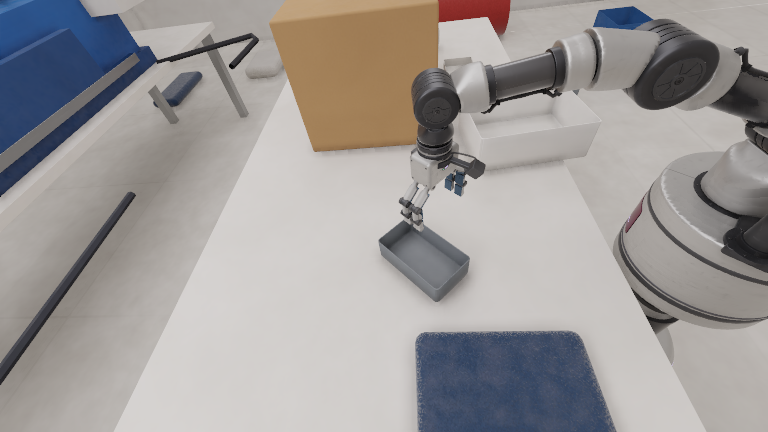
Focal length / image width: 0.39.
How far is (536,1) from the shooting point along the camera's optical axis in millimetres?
4251

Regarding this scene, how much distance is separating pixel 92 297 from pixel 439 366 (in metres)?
2.374

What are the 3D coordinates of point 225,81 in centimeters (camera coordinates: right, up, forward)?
(-149.7, 127.0, 298.6)

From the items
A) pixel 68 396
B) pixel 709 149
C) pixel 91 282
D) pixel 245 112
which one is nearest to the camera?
pixel 68 396

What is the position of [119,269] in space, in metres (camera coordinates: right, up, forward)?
(-1.773, -0.359, 2.120)

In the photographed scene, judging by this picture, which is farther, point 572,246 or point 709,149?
point 709,149

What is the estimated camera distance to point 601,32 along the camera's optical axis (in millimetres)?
424

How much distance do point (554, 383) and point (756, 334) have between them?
1589 mm

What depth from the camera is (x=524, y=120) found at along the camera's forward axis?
126.2cm

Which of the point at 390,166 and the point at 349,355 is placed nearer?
the point at 349,355

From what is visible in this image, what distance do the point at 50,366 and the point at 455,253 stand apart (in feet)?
7.571

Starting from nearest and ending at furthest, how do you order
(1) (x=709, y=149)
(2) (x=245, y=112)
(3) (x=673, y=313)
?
(3) (x=673, y=313)
(1) (x=709, y=149)
(2) (x=245, y=112)

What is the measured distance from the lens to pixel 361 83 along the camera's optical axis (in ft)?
3.487

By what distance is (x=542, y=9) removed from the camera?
4.258 m

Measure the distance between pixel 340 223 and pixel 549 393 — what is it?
0.694 m

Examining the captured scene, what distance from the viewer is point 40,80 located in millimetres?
1478

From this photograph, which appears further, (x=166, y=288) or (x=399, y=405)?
(x=166, y=288)

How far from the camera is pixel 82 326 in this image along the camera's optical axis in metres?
1.864

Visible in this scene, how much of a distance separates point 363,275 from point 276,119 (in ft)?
3.240

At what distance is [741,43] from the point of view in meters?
3.088

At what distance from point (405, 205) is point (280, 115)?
3.775 ft

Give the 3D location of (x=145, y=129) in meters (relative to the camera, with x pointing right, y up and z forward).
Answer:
(-2.529, 0.917, 3.353)

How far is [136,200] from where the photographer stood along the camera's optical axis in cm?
258.3
